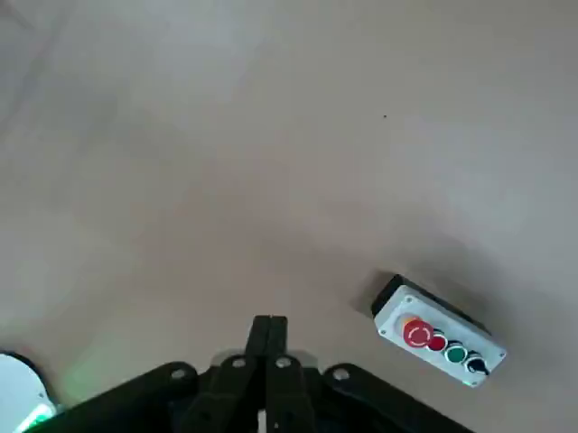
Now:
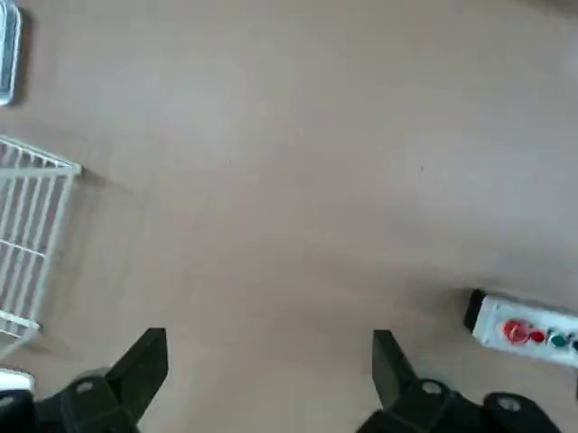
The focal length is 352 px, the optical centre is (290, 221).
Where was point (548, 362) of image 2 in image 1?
[444, 373]
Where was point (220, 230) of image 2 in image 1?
[127, 111]
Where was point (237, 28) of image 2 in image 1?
out of view
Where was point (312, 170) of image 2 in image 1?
[256, 74]
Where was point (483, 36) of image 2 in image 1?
out of view
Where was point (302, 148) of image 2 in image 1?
[251, 41]
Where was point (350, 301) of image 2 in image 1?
[255, 244]
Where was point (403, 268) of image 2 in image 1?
[325, 226]
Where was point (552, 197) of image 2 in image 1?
[516, 201]
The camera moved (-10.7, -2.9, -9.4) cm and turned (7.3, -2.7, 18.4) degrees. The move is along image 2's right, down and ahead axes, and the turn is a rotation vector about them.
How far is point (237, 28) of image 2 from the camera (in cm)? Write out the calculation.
Same point in image 1: out of view, so can't triangulate
Depth by eye ≈ 53.0 cm
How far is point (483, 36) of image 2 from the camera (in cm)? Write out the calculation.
Same point in image 1: out of view, so can't triangulate
Depth by eye ≈ 52.5 cm
